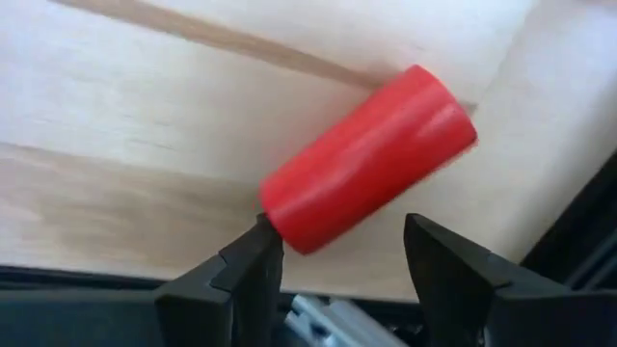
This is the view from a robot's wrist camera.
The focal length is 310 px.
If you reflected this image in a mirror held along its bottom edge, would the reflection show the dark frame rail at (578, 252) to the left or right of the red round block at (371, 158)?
right
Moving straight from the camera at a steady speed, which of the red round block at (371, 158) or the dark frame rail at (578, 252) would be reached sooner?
the red round block
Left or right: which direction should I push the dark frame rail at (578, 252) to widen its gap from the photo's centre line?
right
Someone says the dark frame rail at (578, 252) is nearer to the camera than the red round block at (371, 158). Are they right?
no
